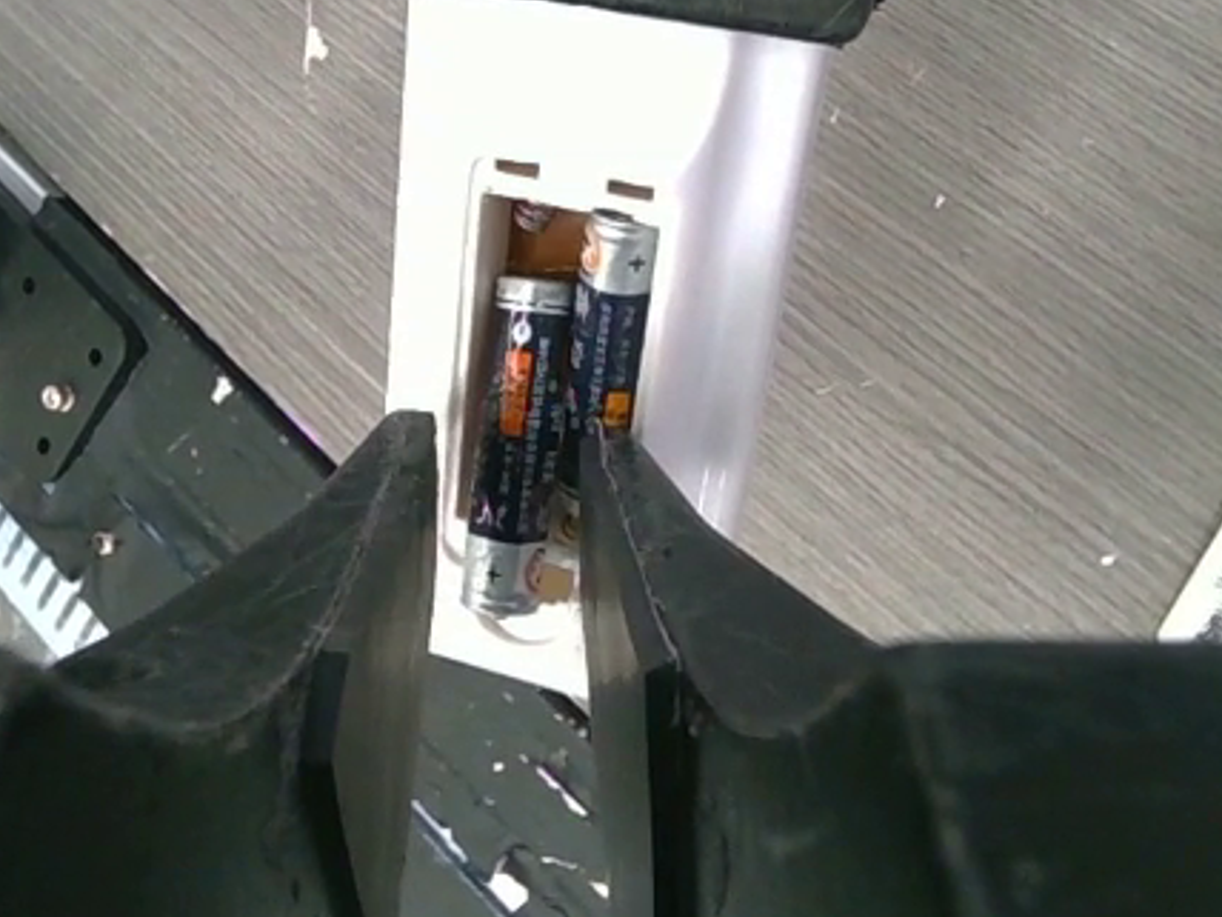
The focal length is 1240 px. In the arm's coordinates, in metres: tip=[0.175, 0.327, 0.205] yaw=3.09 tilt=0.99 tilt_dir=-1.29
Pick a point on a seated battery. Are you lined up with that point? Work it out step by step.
Seated battery: at (523, 361)
Going straight down, the gripper lands at: (512, 439)
Gap right in the picture ≈ 0.003 m
Gap up in the picture ≈ 0.009 m
Picture right, in the arm's axes = (cos(yaw), sin(yaw)) = (cos(3.09), sin(3.09)) = (-0.999, 0.052)
Picture up, in the arm's axes = (-sin(yaw), cos(yaw)) = (-0.052, -0.999)
Move = gap right × picture right + gap up × picture up = 0.003 × (-0.999, 0.052) + 0.009 × (-0.052, -0.999) = (-0.003, -0.009) m
Goal = tip + move = (0.175, 0.327) + (-0.003, -0.009) = (0.172, 0.318) m
Distance to move = √((-0.003)² + (-0.009)²) = 0.009 m
Lined up (within 0.02 m)? 0.009 < 0.02, so yes
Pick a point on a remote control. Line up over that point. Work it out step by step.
Remote control: at (763, 227)
Going straight down, the gripper lands at: (512, 439)
Gap right in the picture ≈ 0.031 m
Gap up in the picture ≈ 0.025 m
Picture right, in the arm's axes = (cos(yaw), sin(yaw)) = (cos(3.09), sin(3.09)) = (-0.999, 0.052)
Picture up, in the arm's axes = (-sin(yaw), cos(yaw)) = (-0.052, -0.999)
Move = gap right × picture right + gap up × picture up = 0.031 × (-0.999, 0.052) + 0.025 × (-0.052, -0.999) = (-0.032, -0.023) m
Goal = tip + move = (0.175, 0.327) + (-0.032, -0.023) = (0.143, 0.304) m
Distance to move = √((-0.032)² + (-0.023)²) = 0.039 m
Already lined up (within 0.02 m)? 0.039 ≥ 0.02, so no
